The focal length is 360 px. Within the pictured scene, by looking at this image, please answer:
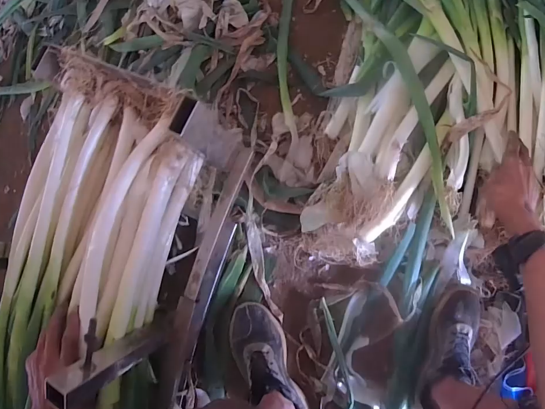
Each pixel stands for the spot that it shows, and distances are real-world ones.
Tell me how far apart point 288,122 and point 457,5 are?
390 millimetres

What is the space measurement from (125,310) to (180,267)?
299 mm

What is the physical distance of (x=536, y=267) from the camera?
31.9 centimetres

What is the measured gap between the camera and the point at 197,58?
2.306 feet

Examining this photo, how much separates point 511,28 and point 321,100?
0.407 meters

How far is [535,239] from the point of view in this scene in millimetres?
339

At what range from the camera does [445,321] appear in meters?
0.583

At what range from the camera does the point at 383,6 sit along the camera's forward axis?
59.6 cm

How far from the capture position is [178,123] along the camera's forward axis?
1.100 feet

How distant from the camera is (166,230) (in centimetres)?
45.7

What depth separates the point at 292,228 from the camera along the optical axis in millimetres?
671

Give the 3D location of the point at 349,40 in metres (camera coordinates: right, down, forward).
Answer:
(0.145, -0.342, 0.681)

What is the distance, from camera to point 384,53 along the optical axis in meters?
0.580

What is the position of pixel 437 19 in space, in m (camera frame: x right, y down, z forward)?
(0.268, -0.331, 0.519)

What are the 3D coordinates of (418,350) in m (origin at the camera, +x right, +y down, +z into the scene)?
(0.260, 0.282, 0.596)
